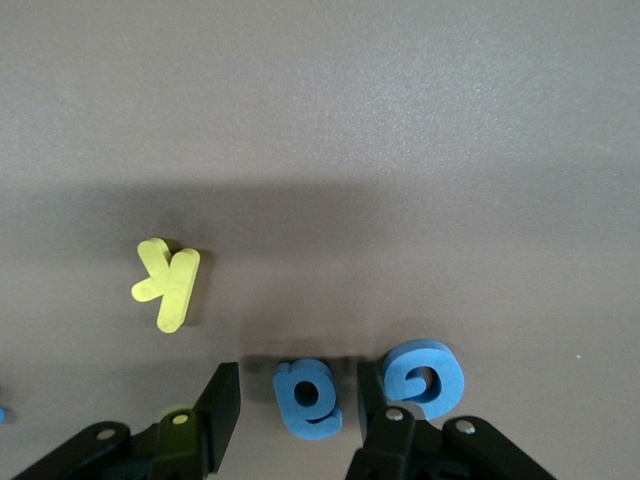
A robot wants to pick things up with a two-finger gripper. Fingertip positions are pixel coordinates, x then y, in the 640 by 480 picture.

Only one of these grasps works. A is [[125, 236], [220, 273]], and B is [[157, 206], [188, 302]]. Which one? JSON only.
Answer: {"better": "A", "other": "finger_hits_object"}

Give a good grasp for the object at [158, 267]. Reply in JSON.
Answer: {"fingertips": [[111, 266], [220, 299]]}

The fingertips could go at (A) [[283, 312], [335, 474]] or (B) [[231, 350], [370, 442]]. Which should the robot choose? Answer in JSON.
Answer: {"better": "A", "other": "slips"}

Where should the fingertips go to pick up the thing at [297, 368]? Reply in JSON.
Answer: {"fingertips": [[254, 406], [362, 389]]}

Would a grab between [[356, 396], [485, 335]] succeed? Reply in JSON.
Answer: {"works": true}

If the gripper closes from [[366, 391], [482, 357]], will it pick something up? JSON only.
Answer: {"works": true}

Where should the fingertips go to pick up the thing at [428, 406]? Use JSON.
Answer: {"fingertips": [[367, 400], [483, 351]]}

